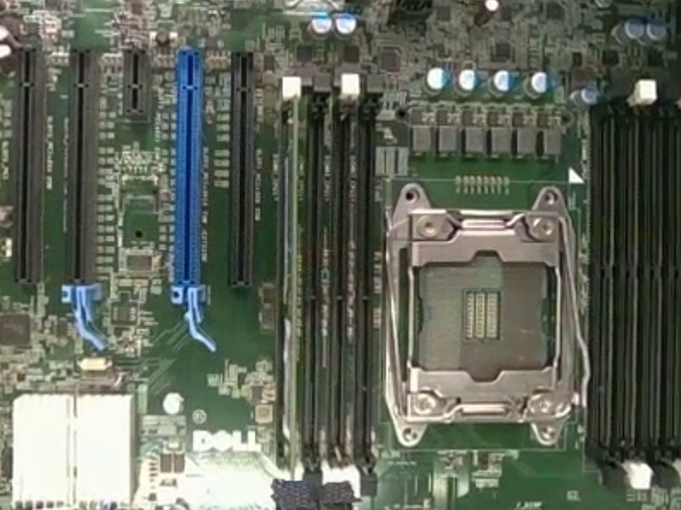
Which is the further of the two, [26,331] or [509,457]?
[509,457]

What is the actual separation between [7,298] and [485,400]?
19.3 cm

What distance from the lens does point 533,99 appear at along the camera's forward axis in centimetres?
28.2

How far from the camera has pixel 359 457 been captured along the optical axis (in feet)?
0.886

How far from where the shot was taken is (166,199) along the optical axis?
0.264 m

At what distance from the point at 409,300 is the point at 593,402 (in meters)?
0.086

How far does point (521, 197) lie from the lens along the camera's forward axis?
282 mm

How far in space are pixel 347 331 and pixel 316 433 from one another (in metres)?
0.042

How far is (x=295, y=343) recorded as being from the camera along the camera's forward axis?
268mm

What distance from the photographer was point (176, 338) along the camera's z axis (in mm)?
264

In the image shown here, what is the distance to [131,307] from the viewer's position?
0.859ft

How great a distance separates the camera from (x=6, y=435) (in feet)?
0.838

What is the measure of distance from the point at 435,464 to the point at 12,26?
242mm

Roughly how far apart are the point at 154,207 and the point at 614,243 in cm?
18.7

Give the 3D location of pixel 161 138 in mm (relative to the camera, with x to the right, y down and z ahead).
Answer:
(-71, -46, 264)

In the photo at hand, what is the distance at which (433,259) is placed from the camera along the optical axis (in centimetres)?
26.9

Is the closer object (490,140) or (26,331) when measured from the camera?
(26,331)

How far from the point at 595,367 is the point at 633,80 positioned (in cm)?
11.4

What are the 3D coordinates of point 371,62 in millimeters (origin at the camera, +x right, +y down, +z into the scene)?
(12, -77, 275)

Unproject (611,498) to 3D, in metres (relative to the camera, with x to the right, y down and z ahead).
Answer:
(0.110, 0.100, 0.287)

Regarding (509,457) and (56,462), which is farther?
(509,457)
